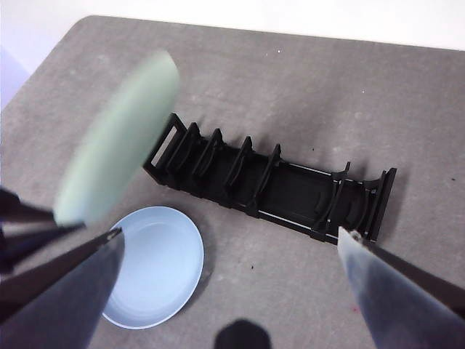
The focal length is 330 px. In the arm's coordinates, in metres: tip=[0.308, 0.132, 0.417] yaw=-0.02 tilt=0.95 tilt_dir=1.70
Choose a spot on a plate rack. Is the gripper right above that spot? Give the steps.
Plate rack: at (272, 181)
Where the gripper would land: (290, 340)
Offset right in the image ~ -0.011 m
Offset up in the image ~ 0.250 m
Image right, in the arm's axes = (cos(yaw), sin(yaw)) = (cos(-0.02), sin(-0.02)) = (1.000, -0.020)
Image up, in the arm's axes = (-sin(yaw), cos(yaw)) = (0.020, 1.000)
Move = offset right * image right + offset up * image up = -0.011 * (1.000, -0.020) + 0.250 * (0.020, 1.000) = (-0.006, 0.250) m
Target = tip + move = (0.308, 0.132) + (-0.006, 0.250) = (0.302, 0.382) m
Length of the move = sqrt((-0.006)**2 + 0.250**2) = 0.250 m
Lined up (within 0.02 m)? 0.250 >= 0.02, so no
